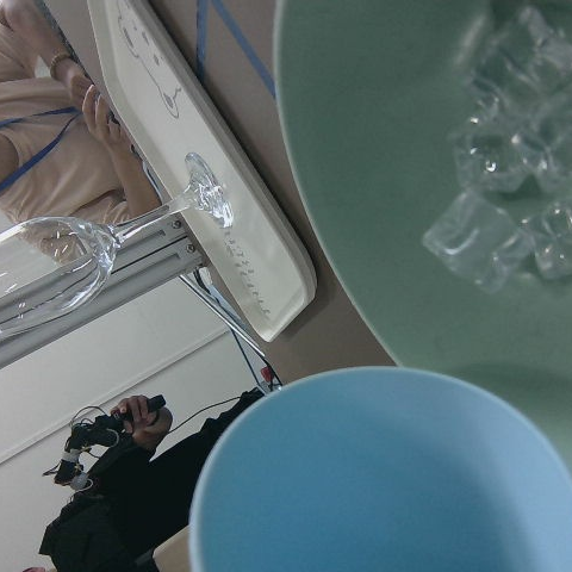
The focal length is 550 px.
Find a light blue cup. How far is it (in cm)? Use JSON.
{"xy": [397, 470], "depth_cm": 16.6}
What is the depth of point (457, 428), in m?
0.154
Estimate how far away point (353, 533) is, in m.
0.165
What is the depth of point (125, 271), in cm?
63.8
